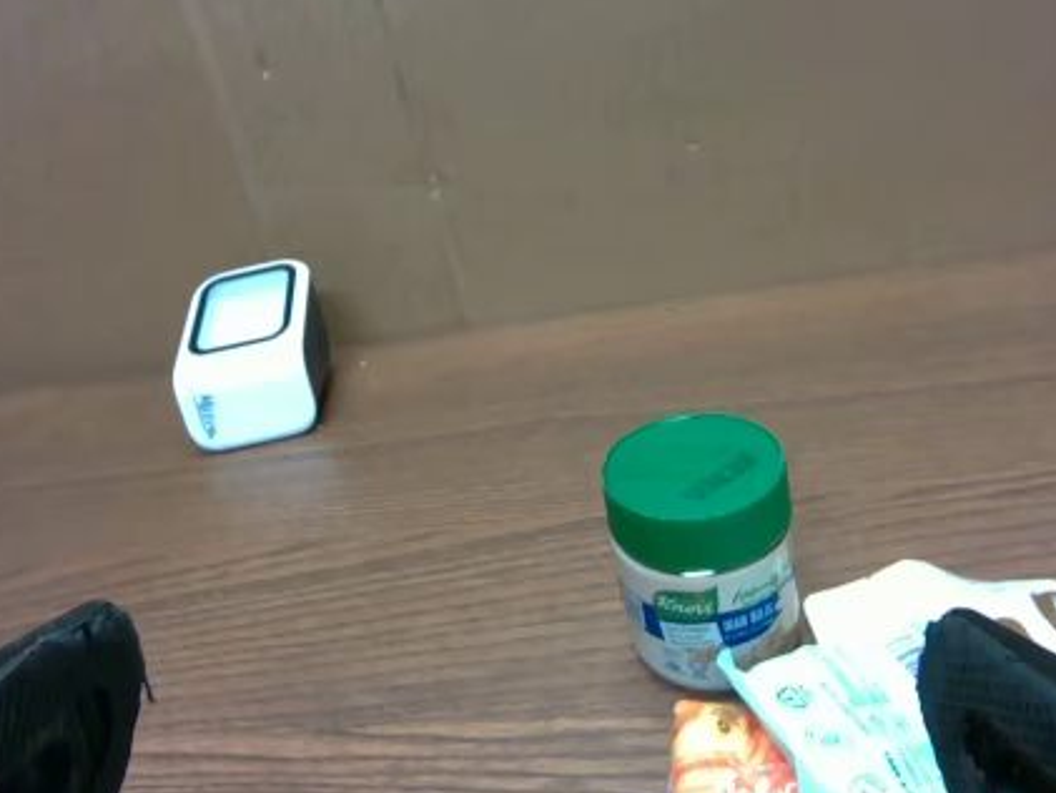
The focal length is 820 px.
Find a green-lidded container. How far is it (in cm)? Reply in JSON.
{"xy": [698, 473], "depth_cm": 28.1}
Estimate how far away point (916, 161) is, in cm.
54.7
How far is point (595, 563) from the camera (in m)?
0.37
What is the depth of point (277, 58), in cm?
57.4
